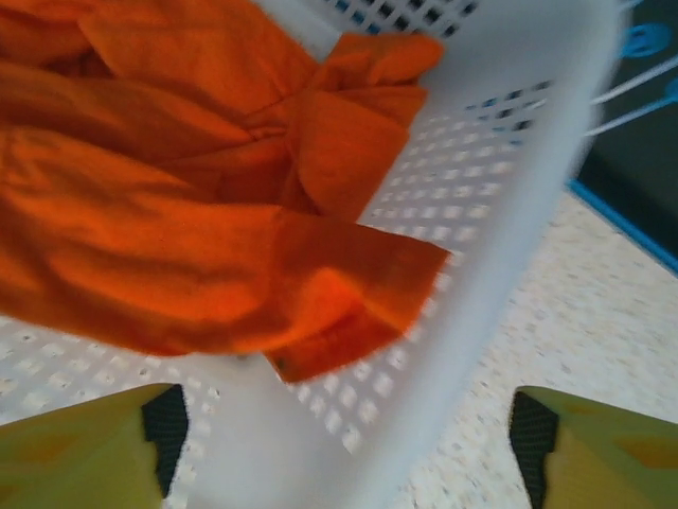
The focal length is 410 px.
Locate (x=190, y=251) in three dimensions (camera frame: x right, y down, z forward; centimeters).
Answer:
(-5.7, -0.1, 15.7)

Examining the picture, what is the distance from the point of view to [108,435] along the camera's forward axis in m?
0.067

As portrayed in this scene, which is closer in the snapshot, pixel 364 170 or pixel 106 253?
pixel 106 253

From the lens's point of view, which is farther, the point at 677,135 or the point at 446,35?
the point at 677,135

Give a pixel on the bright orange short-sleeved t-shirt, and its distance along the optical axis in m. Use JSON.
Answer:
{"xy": [191, 244], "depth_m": 0.157}

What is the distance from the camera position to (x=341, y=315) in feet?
0.507

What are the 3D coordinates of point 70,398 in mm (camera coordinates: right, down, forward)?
(-128, 68, 194)

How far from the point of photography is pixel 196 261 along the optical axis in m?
0.158

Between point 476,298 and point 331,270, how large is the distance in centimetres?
5.0

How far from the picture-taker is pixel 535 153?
149 mm

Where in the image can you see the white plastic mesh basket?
(498, 212)

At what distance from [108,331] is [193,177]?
0.241 ft

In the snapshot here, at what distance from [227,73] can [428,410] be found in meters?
0.181

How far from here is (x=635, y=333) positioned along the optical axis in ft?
0.931

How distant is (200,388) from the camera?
0.685 ft

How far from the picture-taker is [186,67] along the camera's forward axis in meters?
0.199

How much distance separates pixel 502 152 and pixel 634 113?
0.124 meters

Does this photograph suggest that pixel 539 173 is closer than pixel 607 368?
Yes

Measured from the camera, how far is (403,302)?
0.458 ft
